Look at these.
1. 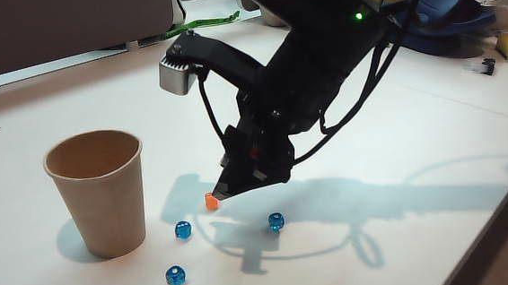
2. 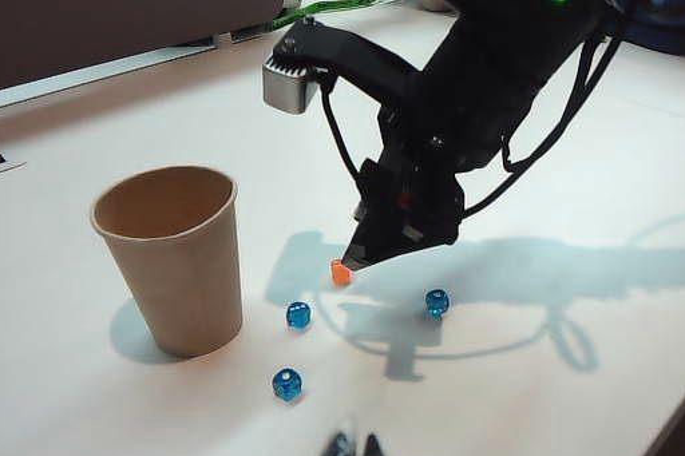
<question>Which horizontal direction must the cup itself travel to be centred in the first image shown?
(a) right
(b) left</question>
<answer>(a)</answer>
